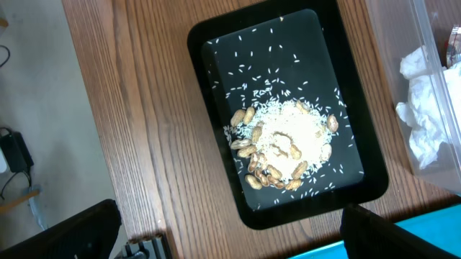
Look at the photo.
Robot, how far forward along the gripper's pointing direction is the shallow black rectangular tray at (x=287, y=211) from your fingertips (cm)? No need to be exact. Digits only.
17
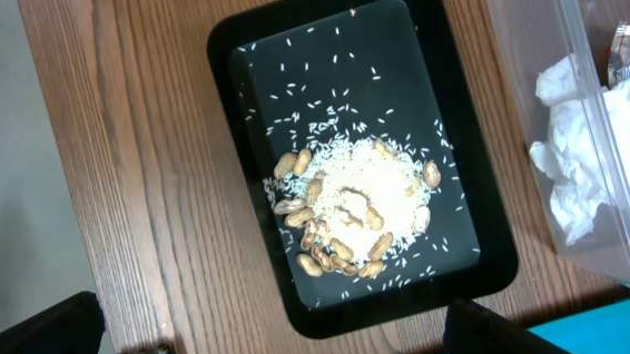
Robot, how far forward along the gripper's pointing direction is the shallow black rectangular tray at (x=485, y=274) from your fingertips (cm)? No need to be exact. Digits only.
18
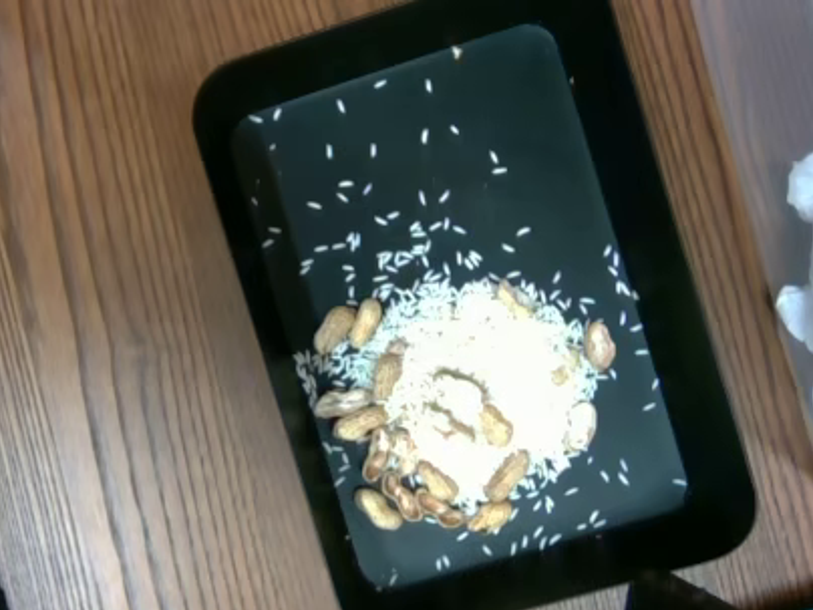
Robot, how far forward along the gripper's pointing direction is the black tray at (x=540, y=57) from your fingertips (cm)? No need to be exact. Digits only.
28
